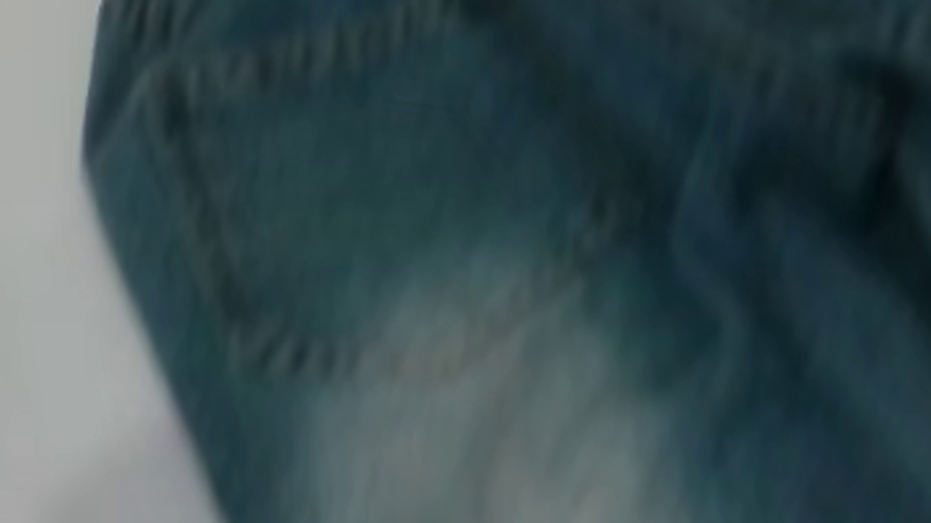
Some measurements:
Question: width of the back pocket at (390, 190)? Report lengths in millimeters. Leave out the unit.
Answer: 120

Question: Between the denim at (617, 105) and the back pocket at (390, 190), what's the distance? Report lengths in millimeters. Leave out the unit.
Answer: 67

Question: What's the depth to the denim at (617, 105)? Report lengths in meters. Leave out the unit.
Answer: 0.444

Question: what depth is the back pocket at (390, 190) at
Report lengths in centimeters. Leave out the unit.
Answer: 45.5

